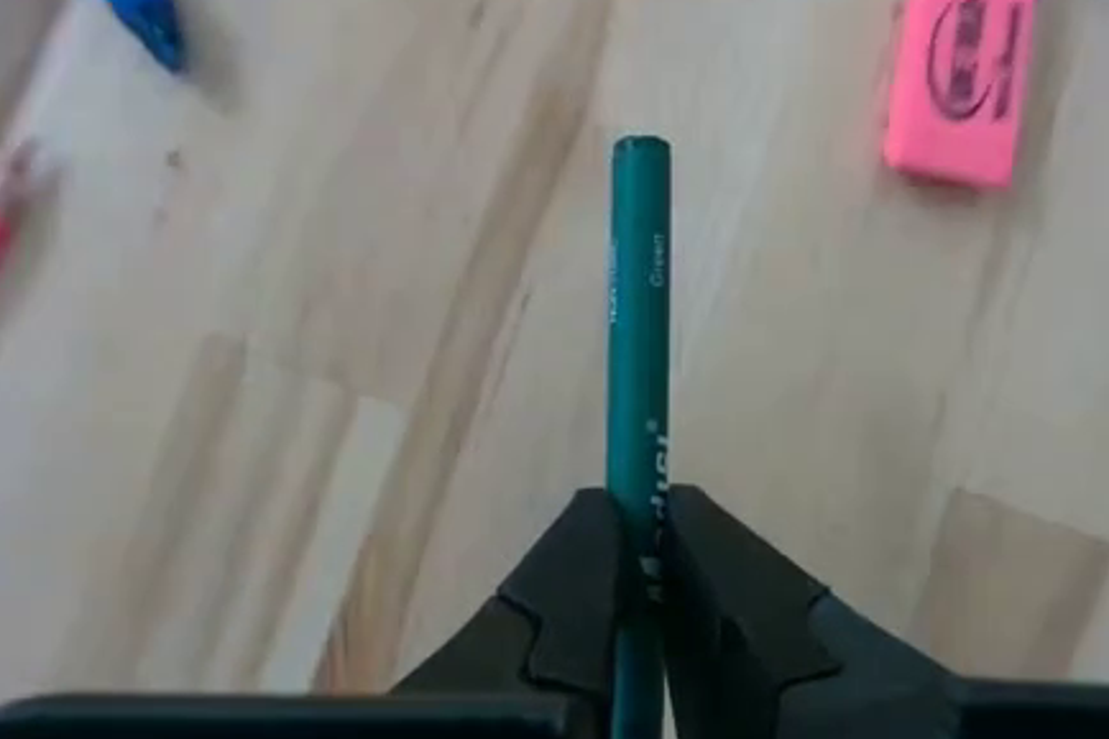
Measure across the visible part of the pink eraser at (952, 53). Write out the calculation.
Actual size: about 2.3 cm
Endpoints: (900, 46), (1027, 64)
Apparent size = sqrt((1027 - 900)^2 + (64 - 46)^2) = 128 px
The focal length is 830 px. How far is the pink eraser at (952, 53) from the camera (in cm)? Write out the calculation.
Distance = focal length * actual size / apparent size = 830 * 2.3 / 128 = 14.9 cm
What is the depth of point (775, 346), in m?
0.150
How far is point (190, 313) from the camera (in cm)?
15.0
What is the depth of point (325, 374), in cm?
14.9
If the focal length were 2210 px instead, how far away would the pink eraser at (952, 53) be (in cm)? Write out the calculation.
Distance = focal length * actual size / apparent size = 2210 * 2.3 / 128 = 39.7 cm
